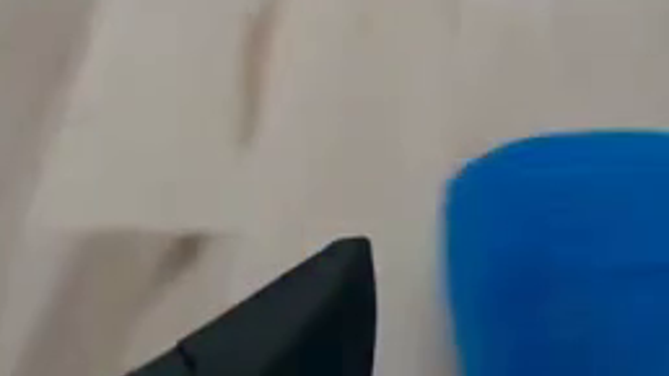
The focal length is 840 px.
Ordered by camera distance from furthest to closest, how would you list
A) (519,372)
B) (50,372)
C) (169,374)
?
1. (50,372)
2. (519,372)
3. (169,374)

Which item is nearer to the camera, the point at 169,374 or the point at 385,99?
the point at 169,374

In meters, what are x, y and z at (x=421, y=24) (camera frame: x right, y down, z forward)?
(0.022, -0.040, 0.205)

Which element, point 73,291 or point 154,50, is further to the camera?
point 154,50

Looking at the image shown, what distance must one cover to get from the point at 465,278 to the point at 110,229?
0.087 metres

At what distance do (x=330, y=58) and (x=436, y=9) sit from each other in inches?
1.15

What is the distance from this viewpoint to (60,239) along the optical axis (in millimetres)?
192

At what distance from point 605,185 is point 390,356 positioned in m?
0.062

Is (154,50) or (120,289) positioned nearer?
(120,289)

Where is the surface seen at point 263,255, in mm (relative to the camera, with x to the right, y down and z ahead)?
(-14, 14, 184)

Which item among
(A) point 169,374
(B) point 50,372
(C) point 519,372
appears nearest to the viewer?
(A) point 169,374

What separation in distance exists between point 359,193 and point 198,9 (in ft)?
0.217

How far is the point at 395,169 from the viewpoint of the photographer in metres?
0.188

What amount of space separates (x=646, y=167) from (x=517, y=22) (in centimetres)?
8.2

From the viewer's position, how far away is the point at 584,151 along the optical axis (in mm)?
131

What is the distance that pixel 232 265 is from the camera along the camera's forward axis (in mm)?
184

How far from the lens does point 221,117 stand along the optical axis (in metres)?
0.201

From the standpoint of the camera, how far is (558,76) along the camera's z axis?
19.3 cm

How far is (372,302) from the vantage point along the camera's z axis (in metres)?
0.105

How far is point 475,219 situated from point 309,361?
0.201 feet

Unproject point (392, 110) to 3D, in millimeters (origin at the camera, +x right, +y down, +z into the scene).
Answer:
(14, -18, 195)

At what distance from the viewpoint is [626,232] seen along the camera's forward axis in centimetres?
12.3

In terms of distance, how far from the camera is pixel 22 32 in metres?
0.219
